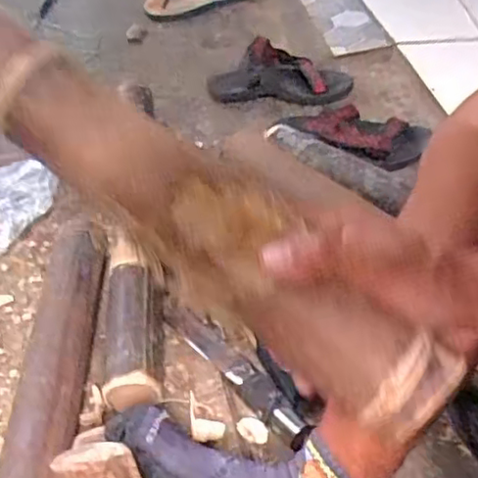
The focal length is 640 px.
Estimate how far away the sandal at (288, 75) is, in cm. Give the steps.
Opposite edges: (208, 78), (353, 82)
Real size ≈ 26.8 cm
Apparent size = √((353 − 208)² + (82 − 78)²) = 145 px
Depth = focal length × real size / apparent size = 640 × 26.8 / 145 = 118.3 cm
